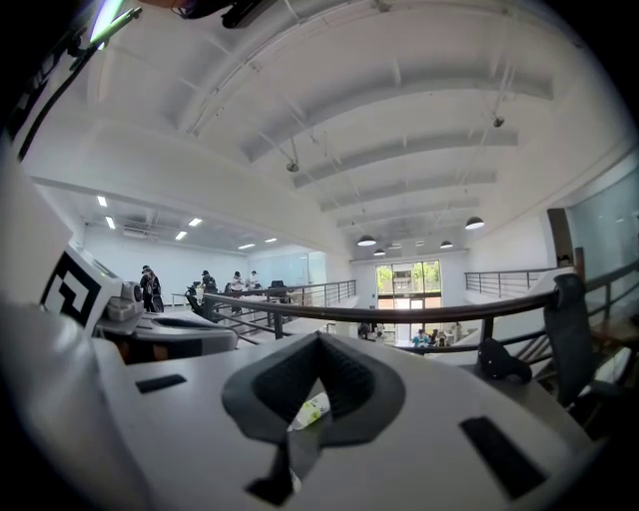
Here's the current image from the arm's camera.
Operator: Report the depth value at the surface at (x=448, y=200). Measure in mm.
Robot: 4011 mm.
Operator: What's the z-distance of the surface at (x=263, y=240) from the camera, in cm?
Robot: 576.0 cm.
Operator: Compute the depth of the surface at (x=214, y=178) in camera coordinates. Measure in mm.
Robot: 2026 mm.
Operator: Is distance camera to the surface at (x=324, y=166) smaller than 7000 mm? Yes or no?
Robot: Yes.
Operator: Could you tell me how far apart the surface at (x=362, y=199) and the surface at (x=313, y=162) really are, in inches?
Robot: 80.9 in.
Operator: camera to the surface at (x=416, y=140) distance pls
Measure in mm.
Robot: 2352 mm.
